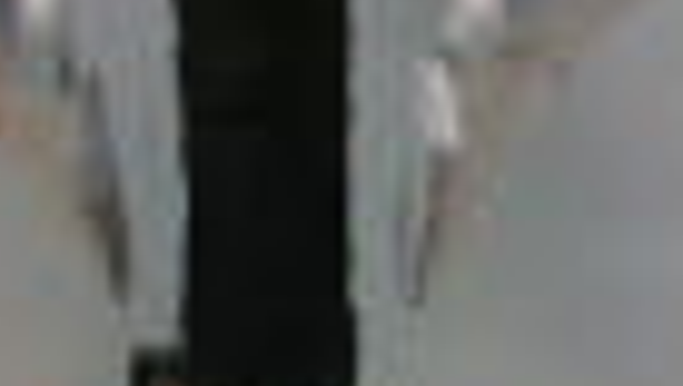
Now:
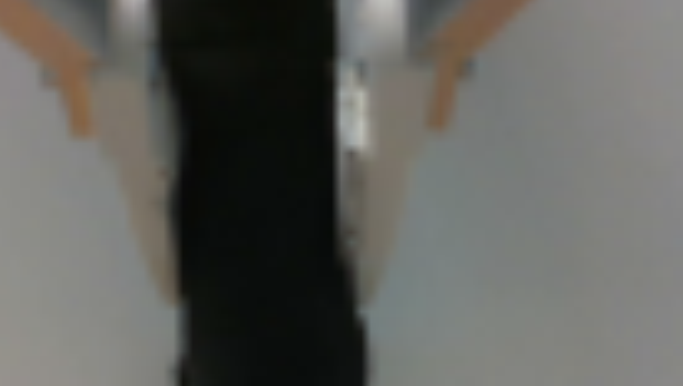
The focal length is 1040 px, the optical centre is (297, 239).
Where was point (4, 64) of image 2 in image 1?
out of view
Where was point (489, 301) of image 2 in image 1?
out of view
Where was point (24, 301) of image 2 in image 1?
out of view
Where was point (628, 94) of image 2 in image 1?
out of view
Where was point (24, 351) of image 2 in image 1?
out of view
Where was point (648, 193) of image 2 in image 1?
out of view
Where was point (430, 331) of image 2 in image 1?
out of view
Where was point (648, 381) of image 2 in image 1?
out of view
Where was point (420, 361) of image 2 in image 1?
out of view
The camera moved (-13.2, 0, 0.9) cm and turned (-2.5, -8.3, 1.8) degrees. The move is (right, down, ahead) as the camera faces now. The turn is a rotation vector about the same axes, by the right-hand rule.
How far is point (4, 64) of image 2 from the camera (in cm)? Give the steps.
In image 1: out of view, so can't triangulate
Estimated depth ≈ 24.2 cm
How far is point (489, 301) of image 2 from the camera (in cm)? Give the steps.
In image 1: out of view, so can't triangulate
Estimated depth ≈ 24.4 cm
